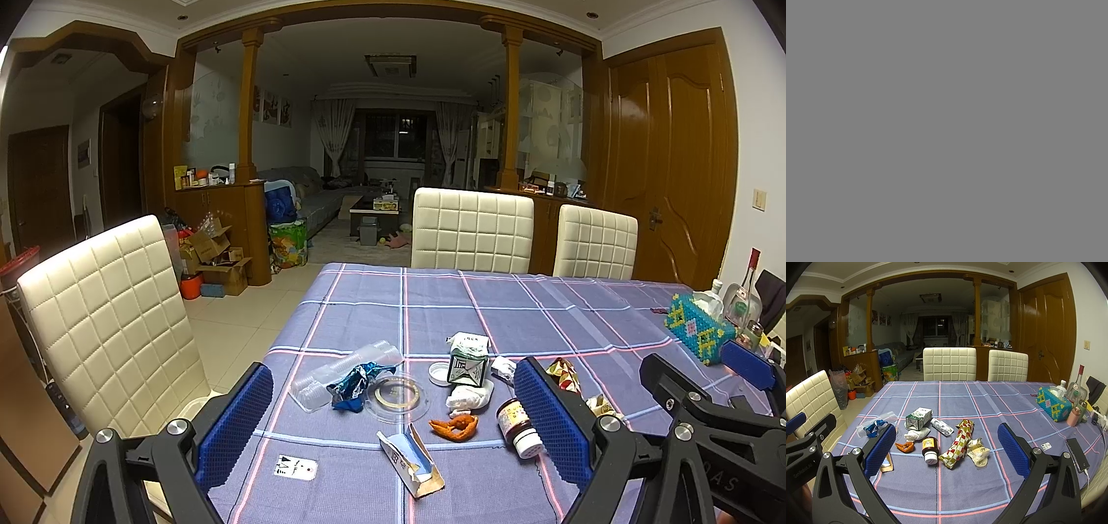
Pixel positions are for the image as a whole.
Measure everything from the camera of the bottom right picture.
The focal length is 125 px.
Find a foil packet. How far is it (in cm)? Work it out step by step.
Location: (942, 426)
Edge pixels: (931, 419), (951, 434)
Span in pixels = √((951 − 931)² + (434 − 419)²) = 25 px
Real span ≈ 8.1 cm
Depth = focal length × real span ÷ span in pixels = 125 × 8.1 ÷ 25 = 40.5 cm
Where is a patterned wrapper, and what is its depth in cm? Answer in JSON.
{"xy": [961, 441], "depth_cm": 29.8}
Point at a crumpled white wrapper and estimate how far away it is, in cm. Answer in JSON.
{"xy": [979, 452], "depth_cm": 28.1}
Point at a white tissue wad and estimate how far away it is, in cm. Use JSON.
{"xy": [916, 435], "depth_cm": 33.5}
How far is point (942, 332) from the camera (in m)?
4.901
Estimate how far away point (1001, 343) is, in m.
2.066
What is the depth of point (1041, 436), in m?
0.324
